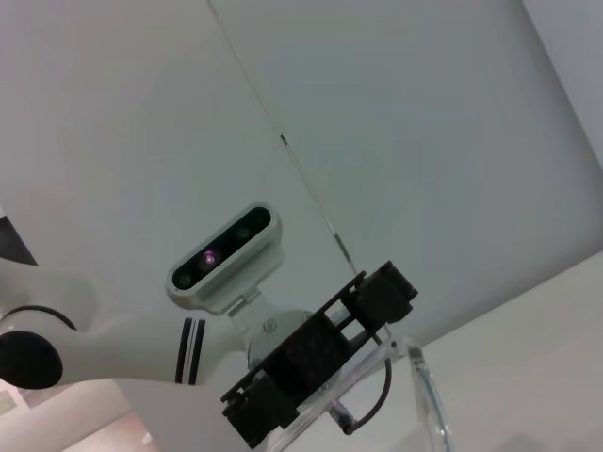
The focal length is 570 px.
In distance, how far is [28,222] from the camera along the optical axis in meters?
0.743

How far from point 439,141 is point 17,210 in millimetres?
558

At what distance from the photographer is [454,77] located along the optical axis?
755 mm

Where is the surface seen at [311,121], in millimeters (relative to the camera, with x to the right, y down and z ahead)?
(5, -141, 748)

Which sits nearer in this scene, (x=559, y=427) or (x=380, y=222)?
(x=559, y=427)

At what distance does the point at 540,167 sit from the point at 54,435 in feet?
12.658

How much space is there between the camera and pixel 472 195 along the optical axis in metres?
0.789

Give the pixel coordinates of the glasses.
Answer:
[429, 400]

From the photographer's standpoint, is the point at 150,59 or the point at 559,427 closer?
the point at 559,427

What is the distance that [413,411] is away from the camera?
2.211 ft

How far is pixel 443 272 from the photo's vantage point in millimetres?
807

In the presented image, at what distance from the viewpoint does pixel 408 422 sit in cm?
66.0

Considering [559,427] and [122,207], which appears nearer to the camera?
[559,427]

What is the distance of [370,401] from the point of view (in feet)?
2.446

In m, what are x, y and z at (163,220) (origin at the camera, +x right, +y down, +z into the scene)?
(-0.191, -0.010, 0.756)

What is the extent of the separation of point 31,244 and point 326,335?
1.753 feet

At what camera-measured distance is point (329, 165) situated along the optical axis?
762 mm

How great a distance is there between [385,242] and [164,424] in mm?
406
